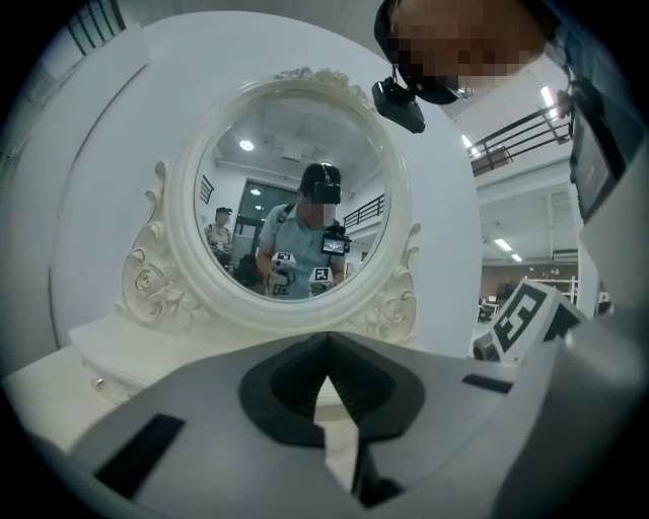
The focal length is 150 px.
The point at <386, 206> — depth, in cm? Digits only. 36.6
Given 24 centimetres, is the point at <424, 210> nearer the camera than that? no
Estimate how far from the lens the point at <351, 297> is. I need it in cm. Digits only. 28.1
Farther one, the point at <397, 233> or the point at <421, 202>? point at <421, 202>
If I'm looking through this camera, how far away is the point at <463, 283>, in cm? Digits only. 47.8
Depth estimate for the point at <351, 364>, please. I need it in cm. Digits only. 7.9
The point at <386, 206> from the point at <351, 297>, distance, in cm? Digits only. 25.0
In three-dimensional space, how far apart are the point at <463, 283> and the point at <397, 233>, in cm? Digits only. 43.9
